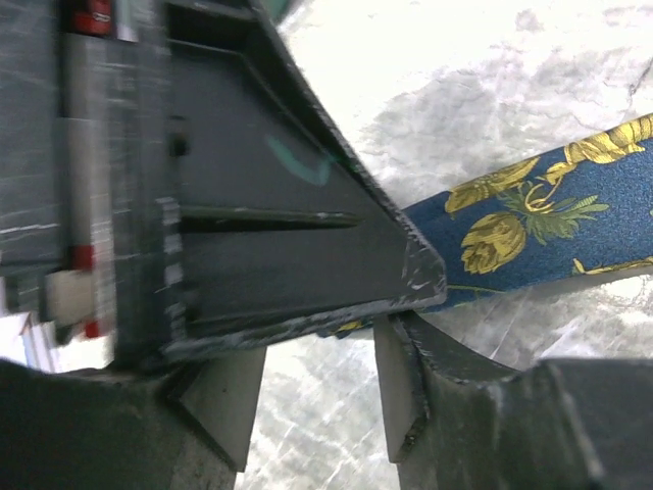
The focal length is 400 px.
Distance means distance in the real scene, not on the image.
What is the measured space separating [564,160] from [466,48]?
8.0cm

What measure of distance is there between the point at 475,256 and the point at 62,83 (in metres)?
0.127

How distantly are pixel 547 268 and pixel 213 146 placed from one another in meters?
0.109

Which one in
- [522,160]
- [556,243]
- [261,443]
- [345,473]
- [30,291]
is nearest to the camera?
[30,291]

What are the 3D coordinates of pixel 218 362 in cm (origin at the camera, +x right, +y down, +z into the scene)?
(-2.5, 2.6, 8.6)

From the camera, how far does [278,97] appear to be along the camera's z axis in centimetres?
8.8

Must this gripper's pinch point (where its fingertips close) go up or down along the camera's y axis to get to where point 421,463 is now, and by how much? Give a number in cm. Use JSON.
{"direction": "down", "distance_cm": 2.0}

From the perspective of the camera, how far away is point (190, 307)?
75 mm

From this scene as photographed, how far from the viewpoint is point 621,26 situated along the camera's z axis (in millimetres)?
141

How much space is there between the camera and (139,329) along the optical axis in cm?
6.0

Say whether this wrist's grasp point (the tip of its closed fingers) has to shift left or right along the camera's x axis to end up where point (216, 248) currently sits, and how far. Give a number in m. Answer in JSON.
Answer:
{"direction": "left", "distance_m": 0.018}

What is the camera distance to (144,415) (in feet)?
0.178

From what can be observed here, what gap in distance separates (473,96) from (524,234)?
7.2cm

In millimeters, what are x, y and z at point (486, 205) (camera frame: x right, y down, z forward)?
(55, -13, 145)

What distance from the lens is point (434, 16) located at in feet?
0.650

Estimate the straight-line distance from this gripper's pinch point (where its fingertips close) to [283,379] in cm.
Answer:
8.5

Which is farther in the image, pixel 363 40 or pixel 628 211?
pixel 363 40

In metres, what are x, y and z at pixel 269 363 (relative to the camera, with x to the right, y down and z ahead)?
(-0.036, 0.067, 0.221)

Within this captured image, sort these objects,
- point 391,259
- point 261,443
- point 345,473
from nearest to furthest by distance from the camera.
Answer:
1. point 391,259
2. point 345,473
3. point 261,443

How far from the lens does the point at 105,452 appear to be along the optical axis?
5.1 cm

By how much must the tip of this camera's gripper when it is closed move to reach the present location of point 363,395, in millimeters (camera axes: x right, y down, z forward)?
(18, 49, 28)

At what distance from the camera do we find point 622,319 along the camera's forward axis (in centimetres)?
12.2

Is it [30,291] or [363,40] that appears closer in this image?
[30,291]

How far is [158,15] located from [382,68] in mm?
168

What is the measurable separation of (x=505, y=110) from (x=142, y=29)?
0.143 metres

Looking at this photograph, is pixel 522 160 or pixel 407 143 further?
pixel 407 143

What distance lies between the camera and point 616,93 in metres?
0.137
